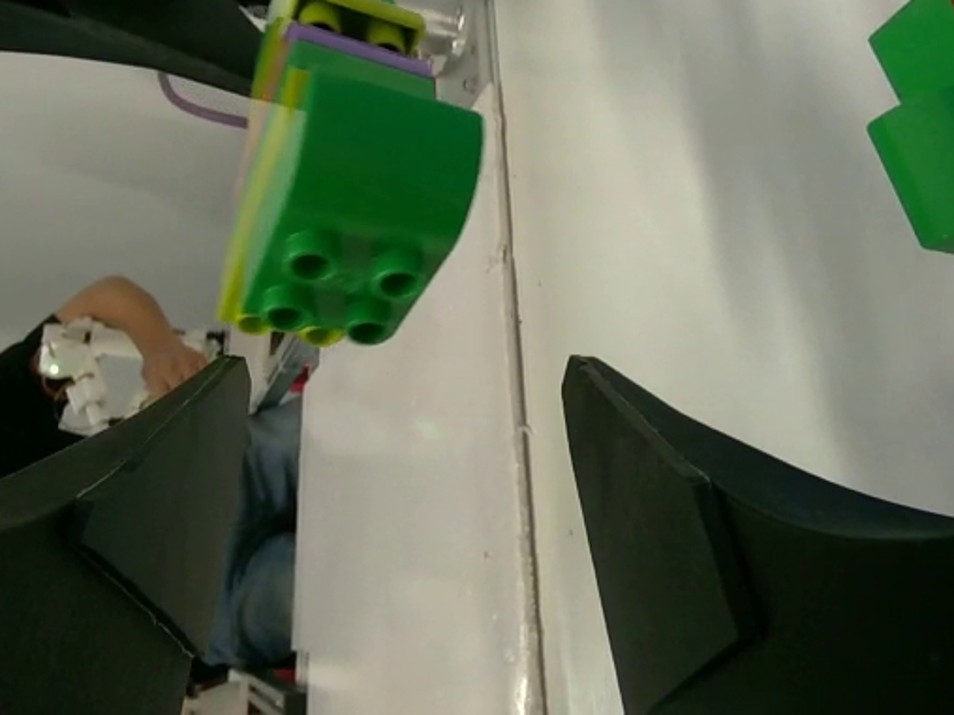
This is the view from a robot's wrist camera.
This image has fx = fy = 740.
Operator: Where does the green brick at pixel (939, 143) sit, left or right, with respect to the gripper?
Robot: right
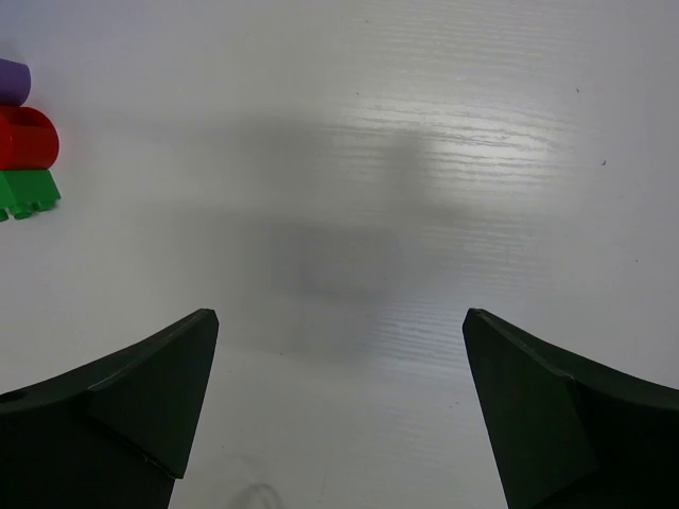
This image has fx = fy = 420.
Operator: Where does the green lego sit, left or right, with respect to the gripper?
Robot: left
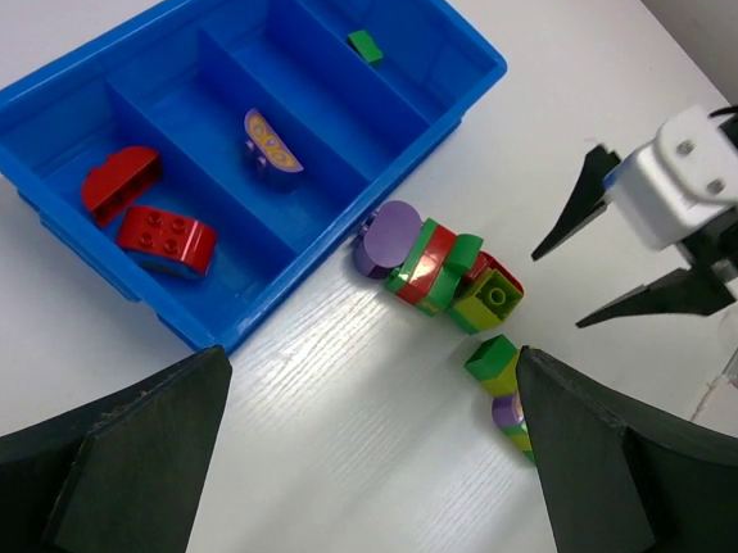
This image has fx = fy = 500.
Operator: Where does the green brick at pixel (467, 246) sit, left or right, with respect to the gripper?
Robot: right
